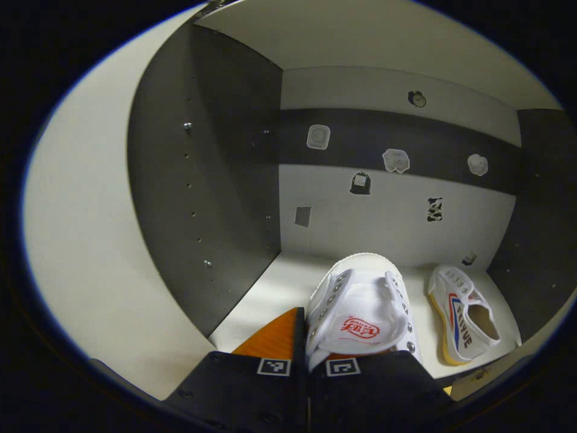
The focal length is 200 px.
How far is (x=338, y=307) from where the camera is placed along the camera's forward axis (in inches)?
4.37

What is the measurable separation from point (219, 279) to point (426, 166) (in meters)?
0.360

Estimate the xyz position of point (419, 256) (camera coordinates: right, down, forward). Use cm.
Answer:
(26.2, 9.2, 31.3)

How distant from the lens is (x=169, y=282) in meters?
0.134

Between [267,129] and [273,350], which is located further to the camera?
[267,129]

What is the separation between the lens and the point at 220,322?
0.714 ft

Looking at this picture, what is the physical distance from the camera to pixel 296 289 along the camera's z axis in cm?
31.8

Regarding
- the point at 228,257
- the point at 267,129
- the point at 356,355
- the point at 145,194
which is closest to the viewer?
the point at 356,355

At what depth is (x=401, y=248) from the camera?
321 mm

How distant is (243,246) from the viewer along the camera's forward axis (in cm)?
26.0

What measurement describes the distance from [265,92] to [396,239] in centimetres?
36.3

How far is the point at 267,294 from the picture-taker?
304 mm

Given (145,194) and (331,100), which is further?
(331,100)

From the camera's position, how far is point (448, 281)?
22.1 centimetres

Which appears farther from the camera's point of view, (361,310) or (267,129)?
(267,129)

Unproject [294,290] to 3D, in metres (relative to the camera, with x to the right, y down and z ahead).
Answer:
(0.009, 0.148, 0.315)

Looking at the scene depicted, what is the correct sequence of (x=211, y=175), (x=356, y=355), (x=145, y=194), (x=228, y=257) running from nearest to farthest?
(x=356, y=355), (x=145, y=194), (x=211, y=175), (x=228, y=257)

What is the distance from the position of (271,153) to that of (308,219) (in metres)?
0.154

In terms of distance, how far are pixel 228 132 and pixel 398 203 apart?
0.946 feet

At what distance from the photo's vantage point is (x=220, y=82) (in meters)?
0.141

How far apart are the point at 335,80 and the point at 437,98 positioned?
178mm

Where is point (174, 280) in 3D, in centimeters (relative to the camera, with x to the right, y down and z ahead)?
(-10.3, 6.3, 14.0)

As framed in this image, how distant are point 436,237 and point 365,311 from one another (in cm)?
29.5
